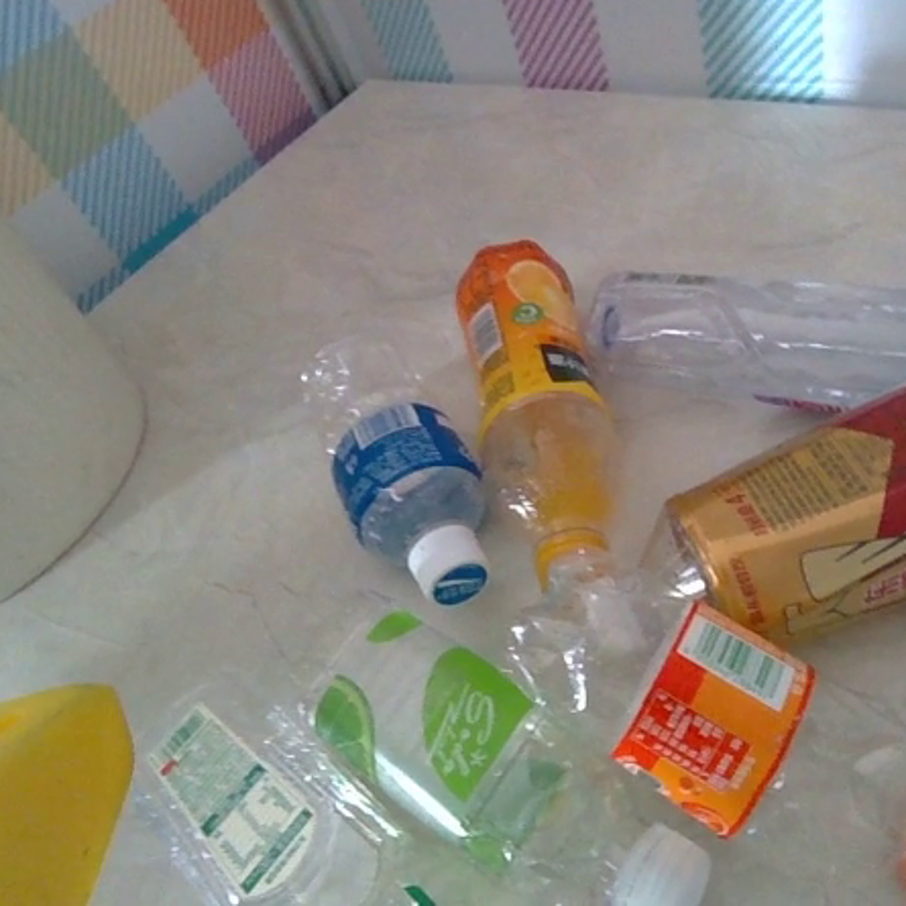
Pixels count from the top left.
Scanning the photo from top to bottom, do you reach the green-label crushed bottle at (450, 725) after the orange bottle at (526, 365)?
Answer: yes
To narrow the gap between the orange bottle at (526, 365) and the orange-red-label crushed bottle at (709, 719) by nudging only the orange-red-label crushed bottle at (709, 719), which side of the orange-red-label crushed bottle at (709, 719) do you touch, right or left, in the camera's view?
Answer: right
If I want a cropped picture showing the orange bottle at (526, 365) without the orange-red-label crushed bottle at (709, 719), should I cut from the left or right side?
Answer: right
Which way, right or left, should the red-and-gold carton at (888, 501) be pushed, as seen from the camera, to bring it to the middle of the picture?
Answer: left
